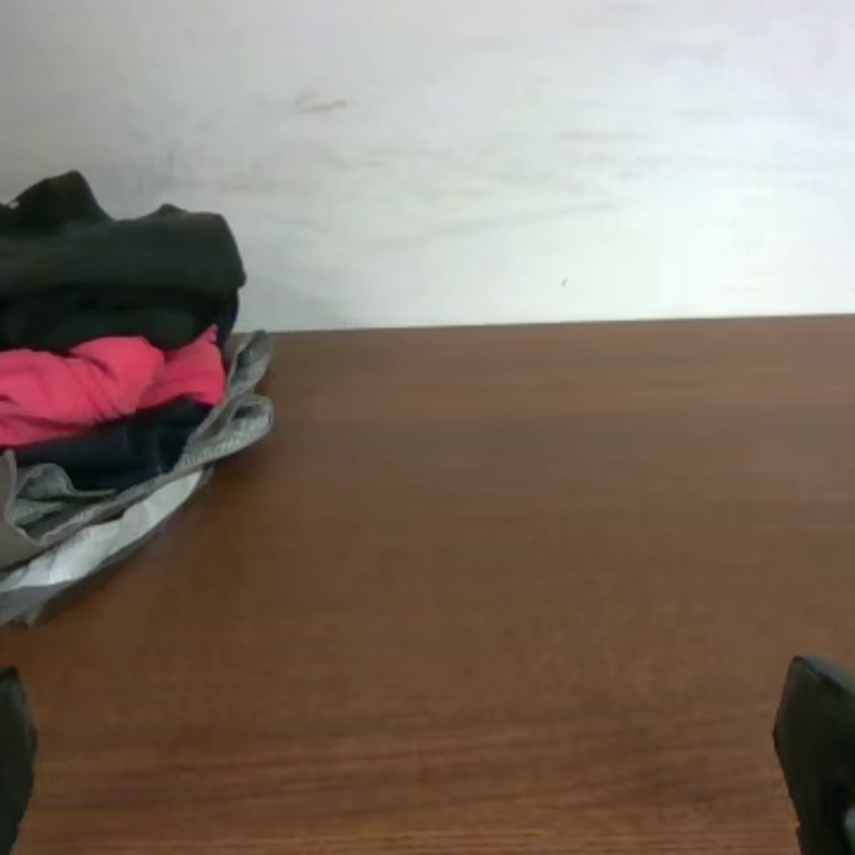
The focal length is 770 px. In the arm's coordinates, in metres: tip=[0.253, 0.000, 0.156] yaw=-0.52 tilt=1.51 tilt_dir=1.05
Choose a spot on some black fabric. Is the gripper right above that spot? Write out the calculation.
Black fabric: pixel (46, 276)
Where the gripper would land: below the image
Error right in the image: about -0.177 m
Error up in the image: about 0.291 m
Image right, in the arm's axes = (cos(yaw), sin(yaw)) = (cos(-0.52), sin(-0.52)) = (0.868, -0.497)
Image up, in the arm's axes = (-sin(yaw), cos(yaw)) = (0.497, 0.868)
Move = error right * image right + error up * image up = -0.177 * (0.868, -0.497) + 0.291 * (0.497, 0.868) = (-0.009, 0.341) m
New position = tip + move = (0.253, 0.000) + (-0.009, 0.341) = (0.244, 0.341) m
Distance to move = sqrt((-0.009)^2 + 0.341^2) = 0.341 m
Lined up (within 0.02 m)? 0.341 >= 0.02, so no
